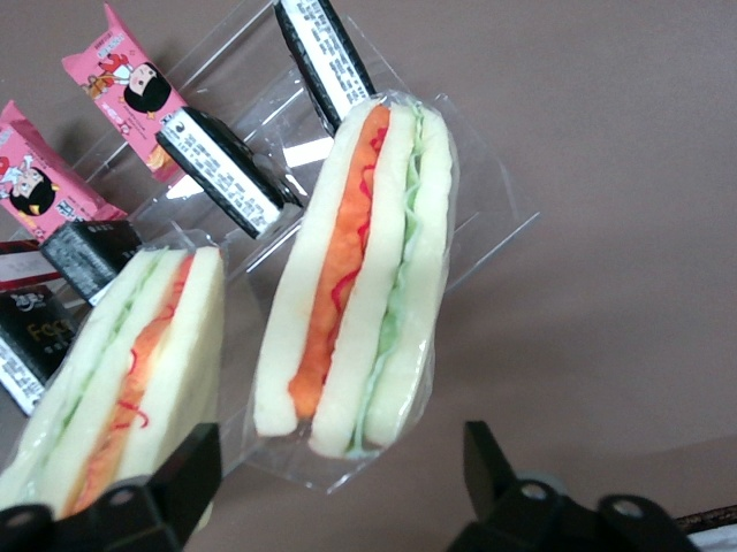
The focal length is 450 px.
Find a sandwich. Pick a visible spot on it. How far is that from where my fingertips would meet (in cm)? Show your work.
Where the fingertips would meet: pixel (345, 429), depth ≈ 15.5 cm
Sandwich: pixel (347, 345), depth ≈ 13.3 cm
Forward = object depth − fingertip depth = 13.3 − 15.5 = -2.2 cm
Right of the fingertips ≈ 0.2 cm
Down from the fingertips ≈ -3.3 cm
Straight-line distance = √(forward² + right² + down²) = √((-2.2)² + 0.2² + (-3.3)²) = 4.0 cm
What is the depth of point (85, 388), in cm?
17.3
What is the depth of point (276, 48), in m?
0.35
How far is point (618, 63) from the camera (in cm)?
33.9
